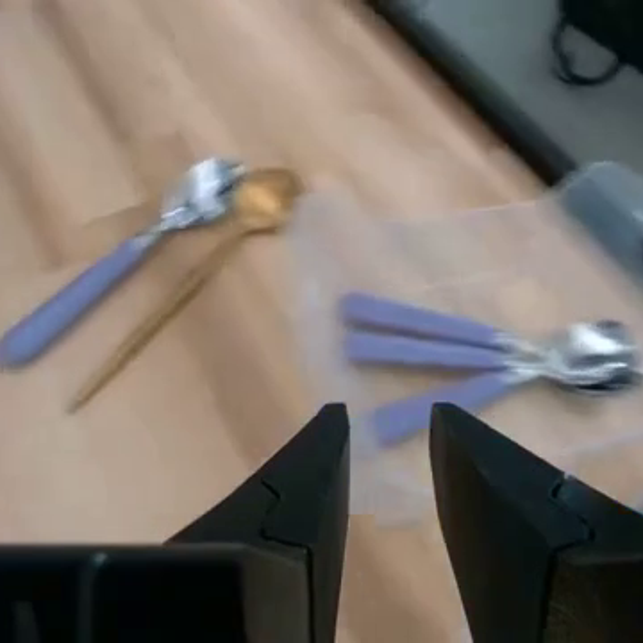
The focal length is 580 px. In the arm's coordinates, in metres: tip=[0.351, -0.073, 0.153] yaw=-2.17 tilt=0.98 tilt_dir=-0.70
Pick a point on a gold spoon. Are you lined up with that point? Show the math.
Gold spoon: at (268, 188)
Spot straight below the gripper: (307, 586)
Offset right in the image ≈ -0.034 m
Offset up in the image ≈ 0.207 m
Image right, in the arm's axes = (cos(yaw), sin(yaw)) = (cos(-2.17), sin(-2.17)) = (-0.564, -0.826)
Image up, in the arm's axes = (-sin(yaw), cos(yaw)) = (0.826, -0.564)
Move = offset right × image right + offset up × image up = -0.034 × (-0.564, -0.826) + 0.207 × (0.826, -0.564) = (0.190, -0.089) m
New position = tip + move = (0.351, -0.073) + (0.190, -0.089) = (0.541, -0.162) m
Length of the move = √(0.190² + (-0.089)²) = 0.210 m
Lined up (within 0.02 m)? 0.210 ≥ 0.02, so no
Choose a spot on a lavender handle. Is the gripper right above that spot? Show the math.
Lavender handle: at (365, 309)
Spot straight below the gripper: (307, 586)
Offset right in the image ≈ 0.024 m
Offset up in the image ≈ 0.136 m
Image right, in the arm's axes = (cos(yaw), sin(yaw)) = (cos(-2.17), sin(-2.17)) = (-0.564, -0.826)
Image up, in the arm's axes = (-sin(yaw), cos(yaw)) = (0.826, -0.564)
Move = offset right × image right + offset up × image up = 0.024 × (-0.564, -0.826) + 0.136 × (0.826, -0.564) = (0.099, -0.097) m
New position = tip + move = (0.351, -0.073) + (0.099, -0.097) = (0.450, -0.170) m
Length of the move = √(0.099² + (-0.097)²) = 0.139 m
Lined up (within 0.02 m)? 0.139 ≥ 0.02, so no
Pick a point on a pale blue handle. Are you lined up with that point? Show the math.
Pale blue handle: at (27, 340)
Spot straight below the gripper: (307, 586)
Offset right in the image ≈ -0.136 m
Offset up in the image ≈ 0.098 m
Image right, in the arm's axes = (cos(yaw), sin(yaw)) = (cos(-2.17), sin(-2.17)) = (-0.564, -0.826)
Image up, in the arm's axes = (-sin(yaw), cos(yaw)) = (0.826, -0.564)
Move = offset right × image right + offset up × image up = -0.136 × (-0.564, -0.826) + 0.098 × (0.826, -0.564) = (0.158, 0.057) m
New position = tip + move = (0.351, -0.073) + (0.158, 0.057) = (0.509, -0.016) m
Length of the move = √(0.158² + 0.057²) = 0.168 m
Lined up (within 0.02 m)? 0.168 ≥ 0.02, so no
